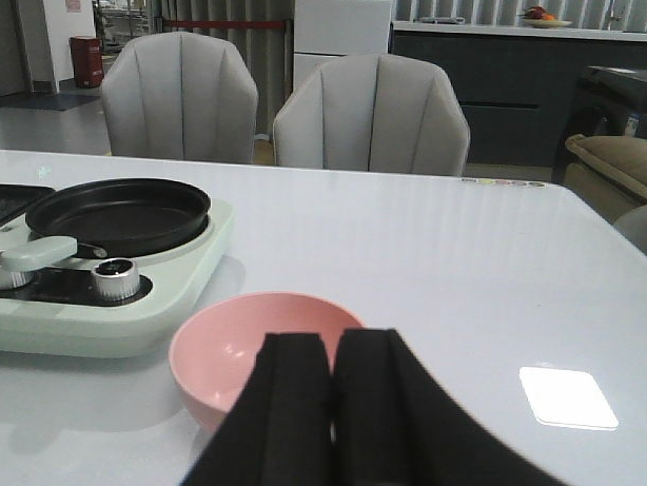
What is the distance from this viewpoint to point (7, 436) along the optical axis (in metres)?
0.341

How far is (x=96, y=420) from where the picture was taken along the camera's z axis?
35.7cm

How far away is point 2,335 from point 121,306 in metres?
0.086

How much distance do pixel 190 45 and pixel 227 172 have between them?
41.39 inches

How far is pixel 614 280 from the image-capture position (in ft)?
1.896

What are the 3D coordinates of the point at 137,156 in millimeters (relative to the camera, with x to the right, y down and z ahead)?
(-614, -286, 1709)

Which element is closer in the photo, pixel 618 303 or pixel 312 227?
pixel 618 303

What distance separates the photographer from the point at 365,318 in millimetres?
485

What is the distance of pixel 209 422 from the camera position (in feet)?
0.992

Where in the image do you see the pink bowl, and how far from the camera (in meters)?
(222, 352), 0.376 meters

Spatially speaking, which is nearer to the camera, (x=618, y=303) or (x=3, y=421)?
(x=3, y=421)

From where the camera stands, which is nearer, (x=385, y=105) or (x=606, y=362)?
(x=606, y=362)

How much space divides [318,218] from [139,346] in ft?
1.194

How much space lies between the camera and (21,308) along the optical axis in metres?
0.370

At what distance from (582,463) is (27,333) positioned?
385 mm

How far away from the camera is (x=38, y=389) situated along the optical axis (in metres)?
0.382

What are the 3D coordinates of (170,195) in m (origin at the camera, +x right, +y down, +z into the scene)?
(-0.167, -0.052, 0.564)

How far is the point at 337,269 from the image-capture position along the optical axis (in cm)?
57.2
